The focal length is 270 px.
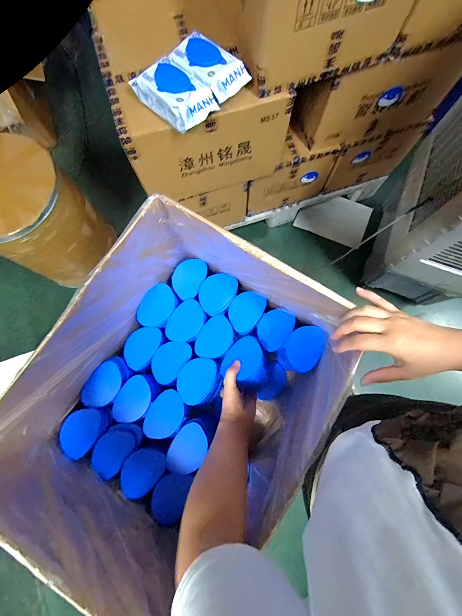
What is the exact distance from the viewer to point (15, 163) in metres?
0.889

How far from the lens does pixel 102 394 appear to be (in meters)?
0.538

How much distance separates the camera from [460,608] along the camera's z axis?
0.130 metres

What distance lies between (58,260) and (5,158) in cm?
39.2

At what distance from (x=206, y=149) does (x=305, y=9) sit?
1.189ft

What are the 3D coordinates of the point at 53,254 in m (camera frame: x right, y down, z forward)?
(-0.734, -0.220, 1.111)

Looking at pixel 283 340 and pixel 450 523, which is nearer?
pixel 450 523

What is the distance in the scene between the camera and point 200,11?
0.812 metres

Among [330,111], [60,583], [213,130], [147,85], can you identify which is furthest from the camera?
[330,111]

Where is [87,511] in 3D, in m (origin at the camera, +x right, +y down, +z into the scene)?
(-0.223, 0.317, 0.419)

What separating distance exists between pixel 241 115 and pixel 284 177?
1.374 feet

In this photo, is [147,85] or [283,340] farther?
[147,85]

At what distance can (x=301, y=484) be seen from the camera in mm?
322

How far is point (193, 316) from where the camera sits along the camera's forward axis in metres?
0.583

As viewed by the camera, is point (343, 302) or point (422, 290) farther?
point (422, 290)

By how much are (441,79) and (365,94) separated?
282 mm

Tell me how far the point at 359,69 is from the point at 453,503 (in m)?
0.975

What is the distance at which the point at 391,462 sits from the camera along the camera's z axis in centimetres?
21.1

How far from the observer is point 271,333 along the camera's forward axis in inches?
22.75

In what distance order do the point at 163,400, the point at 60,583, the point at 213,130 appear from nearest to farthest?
the point at 60,583, the point at 163,400, the point at 213,130

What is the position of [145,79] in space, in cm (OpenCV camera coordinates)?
(-20.0, -53.7, 63.3)

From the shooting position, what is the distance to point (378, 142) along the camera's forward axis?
1.084 m

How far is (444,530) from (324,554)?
0.262ft
